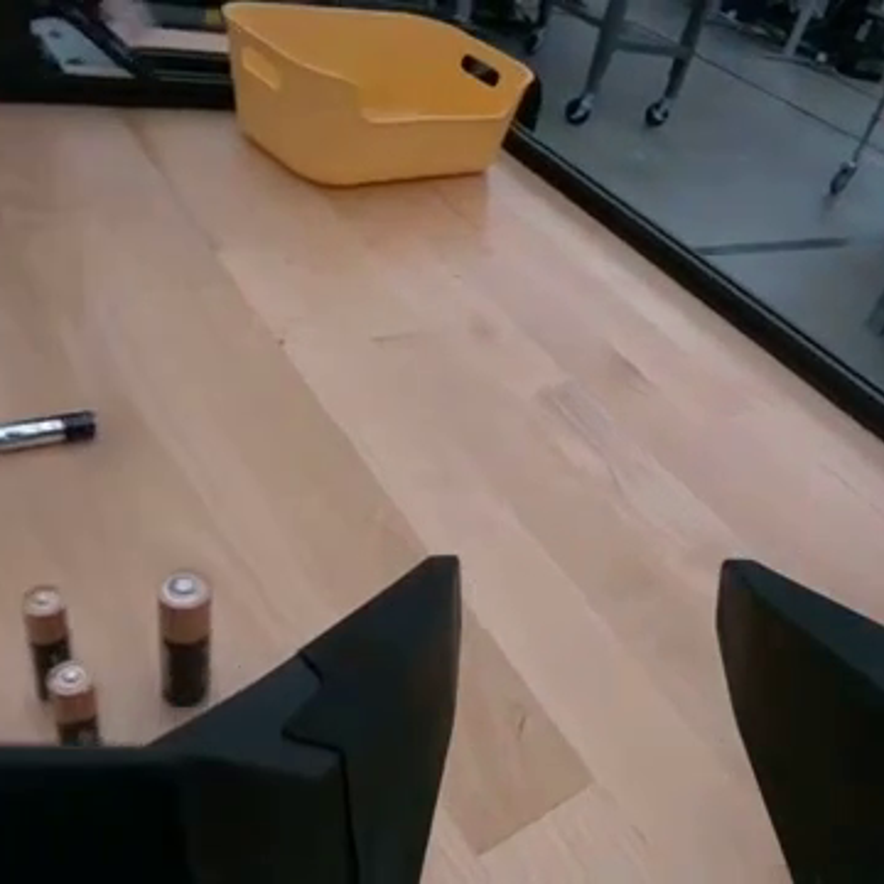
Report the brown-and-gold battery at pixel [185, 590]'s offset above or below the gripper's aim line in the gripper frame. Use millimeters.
down 55 millimeters
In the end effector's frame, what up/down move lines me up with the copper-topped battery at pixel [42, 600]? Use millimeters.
down 55 millimeters
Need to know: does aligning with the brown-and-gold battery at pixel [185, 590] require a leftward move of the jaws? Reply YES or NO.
YES
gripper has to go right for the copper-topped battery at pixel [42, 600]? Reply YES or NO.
NO
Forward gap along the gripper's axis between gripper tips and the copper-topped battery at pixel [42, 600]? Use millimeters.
85 millimeters
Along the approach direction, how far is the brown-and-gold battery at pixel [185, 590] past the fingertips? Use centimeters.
9 centimeters
